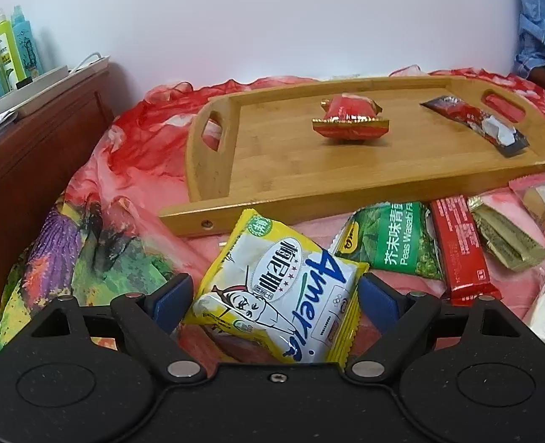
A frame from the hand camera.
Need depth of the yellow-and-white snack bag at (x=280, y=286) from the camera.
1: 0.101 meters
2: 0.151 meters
2
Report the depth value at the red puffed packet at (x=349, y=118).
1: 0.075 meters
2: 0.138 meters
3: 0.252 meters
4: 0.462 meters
3
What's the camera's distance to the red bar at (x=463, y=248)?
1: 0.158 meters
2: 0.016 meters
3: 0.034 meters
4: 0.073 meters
1
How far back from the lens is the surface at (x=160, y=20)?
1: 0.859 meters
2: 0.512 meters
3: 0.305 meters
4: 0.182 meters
2
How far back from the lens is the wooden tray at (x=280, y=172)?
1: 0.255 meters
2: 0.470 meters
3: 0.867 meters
1
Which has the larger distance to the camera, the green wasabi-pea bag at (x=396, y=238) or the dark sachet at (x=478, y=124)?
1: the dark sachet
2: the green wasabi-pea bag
1
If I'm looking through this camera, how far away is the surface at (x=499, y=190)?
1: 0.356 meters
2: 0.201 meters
2
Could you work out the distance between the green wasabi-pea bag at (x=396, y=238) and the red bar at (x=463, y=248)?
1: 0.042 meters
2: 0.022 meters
1
